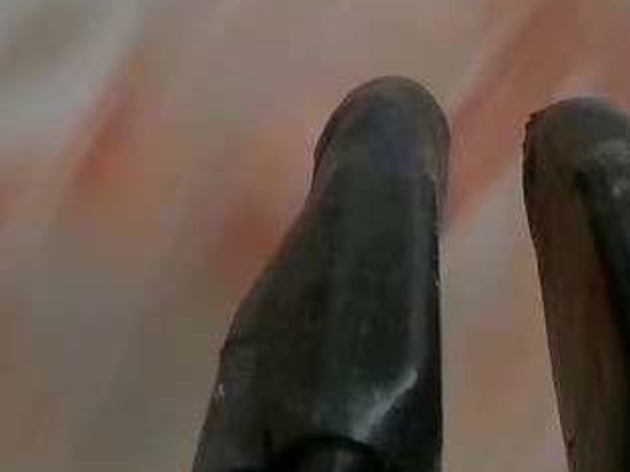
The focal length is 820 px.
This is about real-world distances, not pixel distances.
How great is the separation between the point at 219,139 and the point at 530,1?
0.064 meters

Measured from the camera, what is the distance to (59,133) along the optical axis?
0.158m

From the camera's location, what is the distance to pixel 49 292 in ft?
0.569

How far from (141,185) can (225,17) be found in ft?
0.125

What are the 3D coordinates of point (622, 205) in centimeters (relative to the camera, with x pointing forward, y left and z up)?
(6.3, -2.5, 0.2)

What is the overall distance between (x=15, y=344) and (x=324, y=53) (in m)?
0.091

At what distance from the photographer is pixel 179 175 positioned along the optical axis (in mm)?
160

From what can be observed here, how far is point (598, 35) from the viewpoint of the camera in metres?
0.140

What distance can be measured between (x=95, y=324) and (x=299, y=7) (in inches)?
3.12

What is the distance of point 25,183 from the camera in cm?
16.3

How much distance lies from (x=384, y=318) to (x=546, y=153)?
34mm

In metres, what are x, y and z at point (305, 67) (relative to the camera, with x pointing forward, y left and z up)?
(0.148, 0.002, 0.031)

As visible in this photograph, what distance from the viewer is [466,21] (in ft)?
0.463

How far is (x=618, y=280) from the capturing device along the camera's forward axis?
60mm

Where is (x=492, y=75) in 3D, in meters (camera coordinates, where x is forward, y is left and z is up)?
(0.145, -0.033, 0.030)

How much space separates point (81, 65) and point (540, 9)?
85 millimetres

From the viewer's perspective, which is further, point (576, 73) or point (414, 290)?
point (576, 73)

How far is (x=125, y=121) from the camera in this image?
6.12 inches

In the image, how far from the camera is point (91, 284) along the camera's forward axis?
6.76 inches
